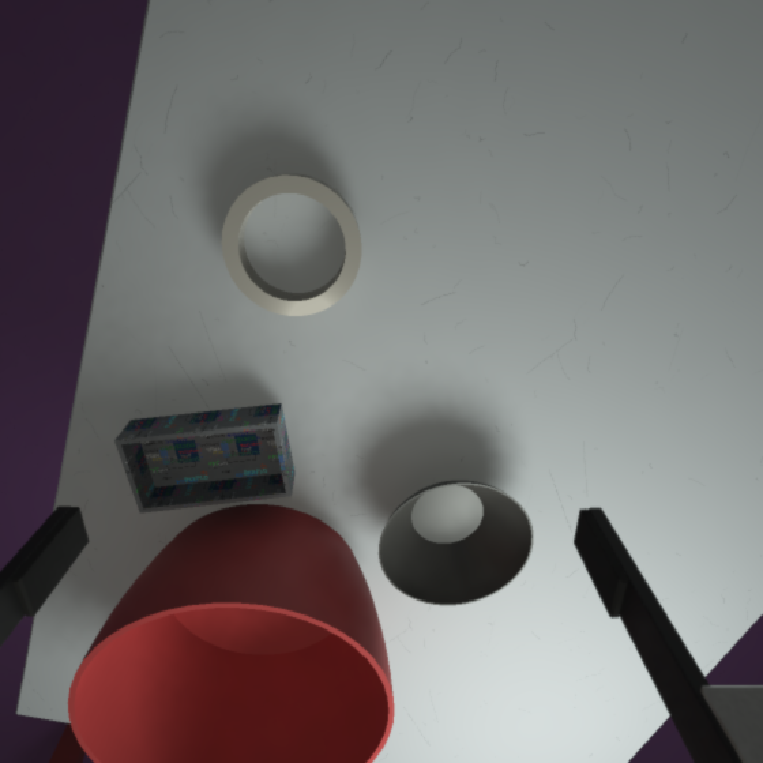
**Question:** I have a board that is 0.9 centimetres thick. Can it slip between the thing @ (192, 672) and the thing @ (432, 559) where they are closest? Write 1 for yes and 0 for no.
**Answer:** 1

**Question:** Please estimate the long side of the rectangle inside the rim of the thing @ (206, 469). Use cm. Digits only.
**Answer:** 12.1

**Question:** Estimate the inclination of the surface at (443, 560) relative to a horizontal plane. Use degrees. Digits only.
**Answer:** 50

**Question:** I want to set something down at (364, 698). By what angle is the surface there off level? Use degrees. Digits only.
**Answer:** 83

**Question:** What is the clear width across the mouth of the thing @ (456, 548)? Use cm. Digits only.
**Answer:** 13.4

